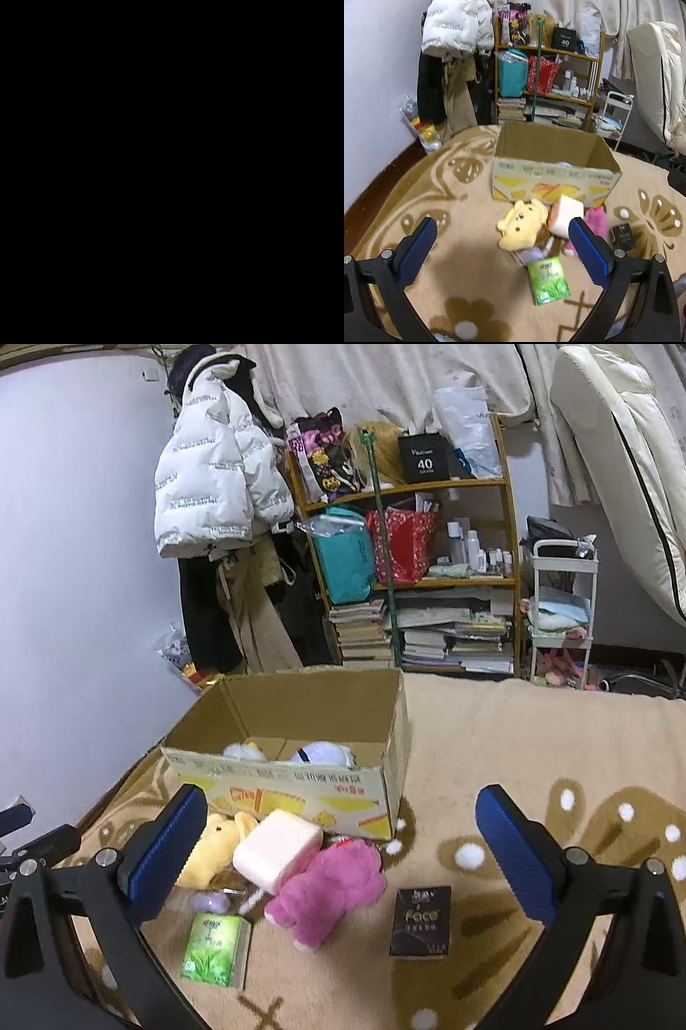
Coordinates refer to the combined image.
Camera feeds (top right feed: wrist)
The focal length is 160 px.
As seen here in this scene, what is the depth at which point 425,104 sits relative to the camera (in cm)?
84.5

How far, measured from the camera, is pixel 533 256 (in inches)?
9.35

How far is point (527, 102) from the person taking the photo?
1.086 metres

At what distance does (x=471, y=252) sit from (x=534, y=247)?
0.348 ft

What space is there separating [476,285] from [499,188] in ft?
0.593

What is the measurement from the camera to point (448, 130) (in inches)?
42.42

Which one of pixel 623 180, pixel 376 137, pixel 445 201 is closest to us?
pixel 445 201

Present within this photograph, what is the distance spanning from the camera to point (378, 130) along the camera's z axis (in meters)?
0.748

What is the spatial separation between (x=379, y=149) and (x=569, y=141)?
1097mm

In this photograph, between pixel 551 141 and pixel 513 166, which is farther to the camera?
pixel 551 141

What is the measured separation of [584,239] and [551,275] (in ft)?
0.573

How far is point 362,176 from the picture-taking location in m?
0.691

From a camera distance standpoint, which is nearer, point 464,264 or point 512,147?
point 464,264

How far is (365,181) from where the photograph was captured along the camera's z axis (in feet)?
2.360

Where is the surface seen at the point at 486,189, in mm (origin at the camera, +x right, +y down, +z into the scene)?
(-64, 41, 358)

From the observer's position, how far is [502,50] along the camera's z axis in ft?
2.772

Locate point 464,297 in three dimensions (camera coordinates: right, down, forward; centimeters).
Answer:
(-7.3, 19.4, 18.7)
